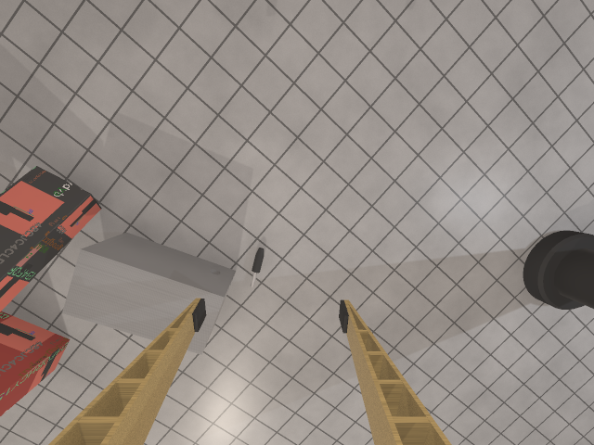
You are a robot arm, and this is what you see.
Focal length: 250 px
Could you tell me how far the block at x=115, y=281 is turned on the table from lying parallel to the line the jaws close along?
21°.
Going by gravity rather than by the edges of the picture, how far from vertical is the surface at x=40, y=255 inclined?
0°.
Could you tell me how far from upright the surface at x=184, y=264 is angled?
0°.
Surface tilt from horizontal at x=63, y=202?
37°.
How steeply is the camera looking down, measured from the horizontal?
79°.
